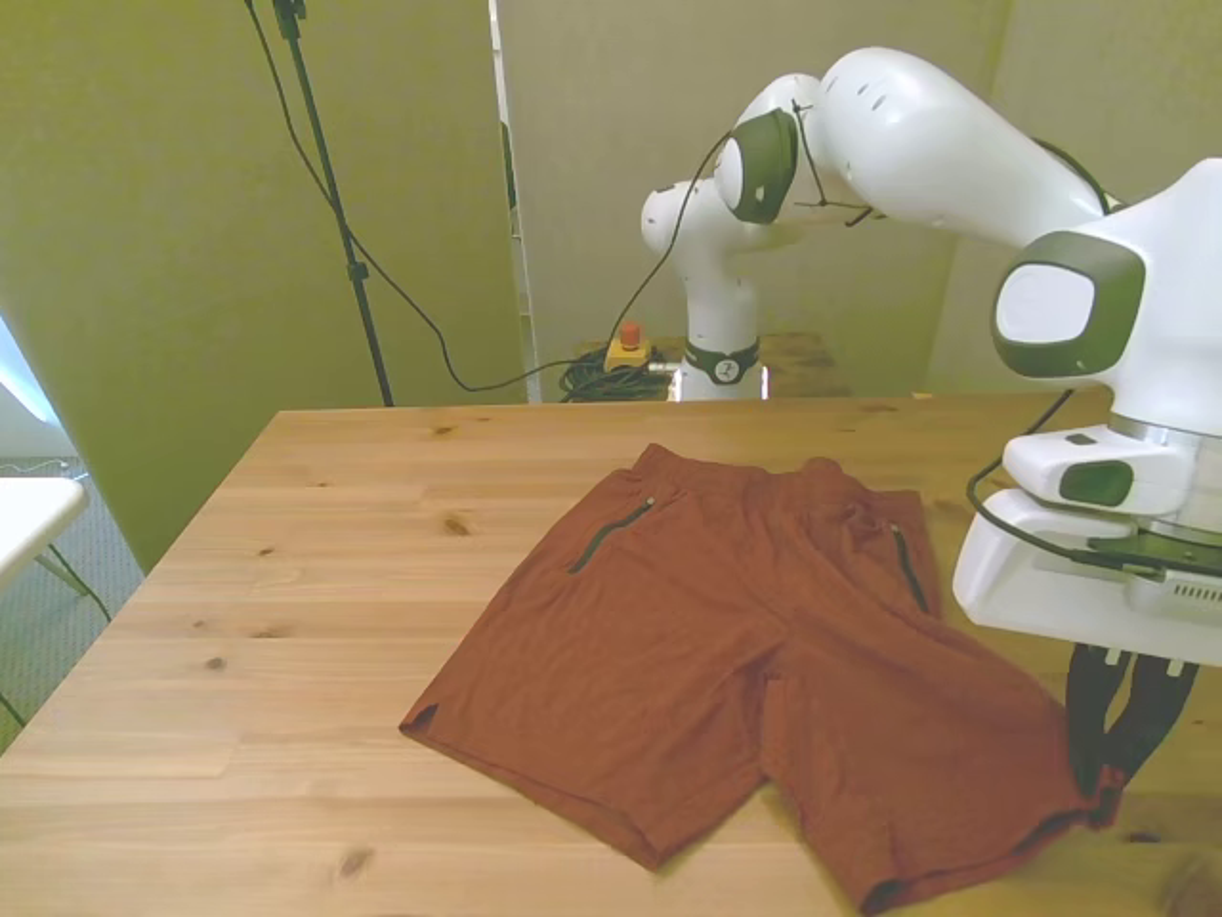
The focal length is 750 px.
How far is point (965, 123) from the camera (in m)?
0.555
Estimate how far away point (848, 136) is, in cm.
61.7
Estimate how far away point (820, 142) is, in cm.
68.8
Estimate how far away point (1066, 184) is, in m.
0.551
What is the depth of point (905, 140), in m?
0.570
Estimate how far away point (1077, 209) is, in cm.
54.6
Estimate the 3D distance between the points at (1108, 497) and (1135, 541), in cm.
3.7
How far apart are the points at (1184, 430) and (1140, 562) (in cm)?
7.5
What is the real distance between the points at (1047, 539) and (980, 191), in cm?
30.3
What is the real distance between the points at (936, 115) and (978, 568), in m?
0.351
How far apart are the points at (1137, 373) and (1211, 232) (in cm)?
7.2
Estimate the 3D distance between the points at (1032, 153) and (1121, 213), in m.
0.175
